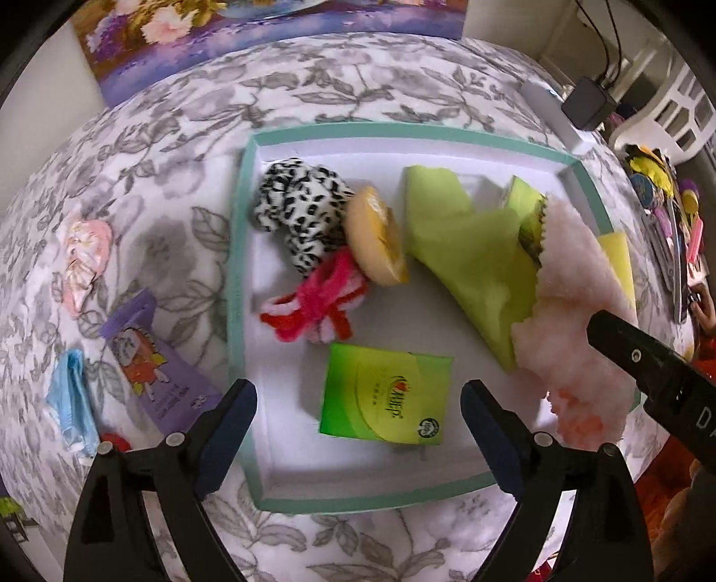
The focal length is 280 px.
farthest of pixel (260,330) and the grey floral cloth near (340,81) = grey floral cloth near (340,81)
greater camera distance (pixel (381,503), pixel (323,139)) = pixel (323,139)
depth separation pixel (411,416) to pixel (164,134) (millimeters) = 66
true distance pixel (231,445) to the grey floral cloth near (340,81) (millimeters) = 311
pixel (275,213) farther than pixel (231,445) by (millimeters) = 56
